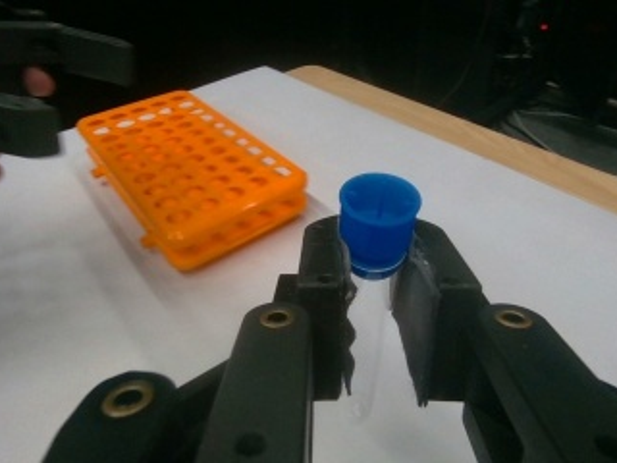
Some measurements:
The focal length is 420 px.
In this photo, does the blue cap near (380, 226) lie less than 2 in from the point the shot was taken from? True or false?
false

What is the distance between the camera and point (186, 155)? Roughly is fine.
15 in

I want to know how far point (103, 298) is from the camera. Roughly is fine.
13 in

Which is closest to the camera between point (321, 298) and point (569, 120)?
point (321, 298)

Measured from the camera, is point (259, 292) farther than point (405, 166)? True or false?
false

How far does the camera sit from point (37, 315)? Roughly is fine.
12 in

